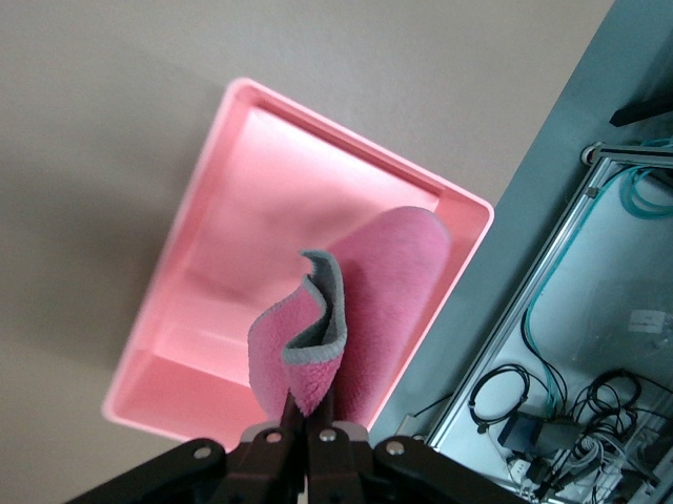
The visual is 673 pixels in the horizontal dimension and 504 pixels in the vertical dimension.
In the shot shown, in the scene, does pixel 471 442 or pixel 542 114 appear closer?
pixel 542 114

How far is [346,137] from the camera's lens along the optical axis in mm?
341

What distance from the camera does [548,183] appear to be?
124.4 centimetres

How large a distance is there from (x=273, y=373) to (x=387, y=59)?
1.132ft

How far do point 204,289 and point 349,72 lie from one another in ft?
0.890

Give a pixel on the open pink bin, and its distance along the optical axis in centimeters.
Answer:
(220, 272), 43.8 centimeters

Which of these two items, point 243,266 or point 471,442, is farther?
point 471,442

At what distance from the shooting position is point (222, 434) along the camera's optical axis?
1.323 ft

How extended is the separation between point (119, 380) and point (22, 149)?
23.7cm

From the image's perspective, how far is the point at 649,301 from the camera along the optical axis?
1309mm

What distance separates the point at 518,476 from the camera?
1437 mm

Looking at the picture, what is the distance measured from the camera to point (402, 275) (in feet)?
0.584

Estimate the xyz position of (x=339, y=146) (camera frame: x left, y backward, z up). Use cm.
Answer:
(0.0, -41.2, 10.9)

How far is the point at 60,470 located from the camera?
19.31 inches

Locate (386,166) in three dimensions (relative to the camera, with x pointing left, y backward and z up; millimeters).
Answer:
(-48, -417, 89)

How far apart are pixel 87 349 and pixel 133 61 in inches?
12.12

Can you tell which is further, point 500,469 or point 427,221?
point 500,469

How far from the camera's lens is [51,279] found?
42.1 cm
